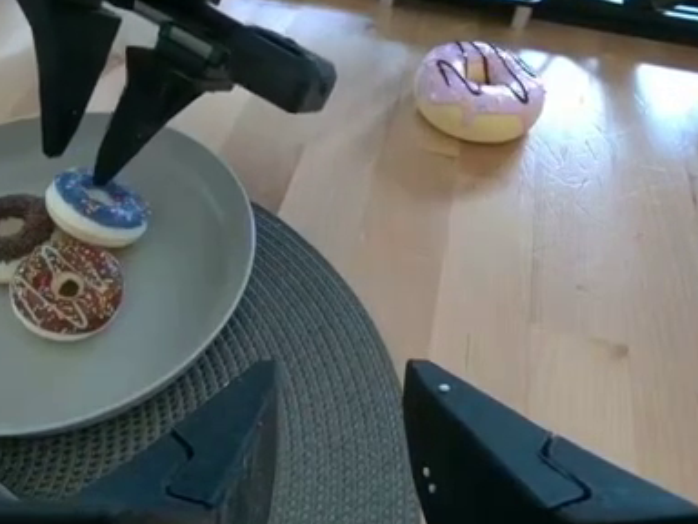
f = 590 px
Comparing how far the pink-iced donut located at <477, 84> and the tiny brown sprinkled donut located at <69, 275> are from the camera, the nearer is the tiny brown sprinkled donut.
The physical width of the pink-iced donut located at <477, 84> comes out to 0.080 m.
Edge to edge, the tiny brown sprinkled donut located at <69, 275> spans 0.048 m.
